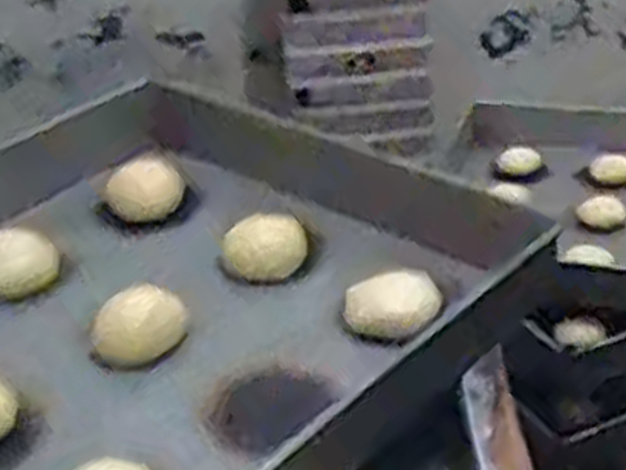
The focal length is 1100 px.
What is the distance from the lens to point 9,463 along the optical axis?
0.629 metres

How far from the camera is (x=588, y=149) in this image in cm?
141.8

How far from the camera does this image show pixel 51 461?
629 millimetres

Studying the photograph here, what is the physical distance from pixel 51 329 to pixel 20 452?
0.121m

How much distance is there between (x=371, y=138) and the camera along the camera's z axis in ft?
4.784

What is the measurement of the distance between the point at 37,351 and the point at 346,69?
3.366 ft

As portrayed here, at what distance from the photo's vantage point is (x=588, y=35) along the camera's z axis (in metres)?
1.541

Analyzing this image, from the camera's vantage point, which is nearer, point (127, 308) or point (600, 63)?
point (127, 308)

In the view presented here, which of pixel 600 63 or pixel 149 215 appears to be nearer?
pixel 149 215

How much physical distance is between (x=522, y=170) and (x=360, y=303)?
73.3cm

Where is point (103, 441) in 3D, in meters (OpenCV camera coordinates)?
(-0.122, 0.121, 0.651)

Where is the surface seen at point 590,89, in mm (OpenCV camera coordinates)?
(374, -197, 1462)

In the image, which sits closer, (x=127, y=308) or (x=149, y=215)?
(x=127, y=308)

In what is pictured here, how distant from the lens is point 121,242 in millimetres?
828

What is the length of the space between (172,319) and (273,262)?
0.087 m

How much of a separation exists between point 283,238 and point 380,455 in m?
0.195

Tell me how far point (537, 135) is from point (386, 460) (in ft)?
2.845

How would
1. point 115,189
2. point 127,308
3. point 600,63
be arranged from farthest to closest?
point 600,63, point 115,189, point 127,308

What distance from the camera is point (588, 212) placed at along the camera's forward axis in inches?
51.16

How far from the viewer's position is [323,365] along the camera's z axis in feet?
2.241

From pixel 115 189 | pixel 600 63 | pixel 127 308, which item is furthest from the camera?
pixel 600 63

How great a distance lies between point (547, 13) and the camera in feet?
4.945

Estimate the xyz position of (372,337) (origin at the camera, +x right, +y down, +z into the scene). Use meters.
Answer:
(0.038, 0.065, 0.696)
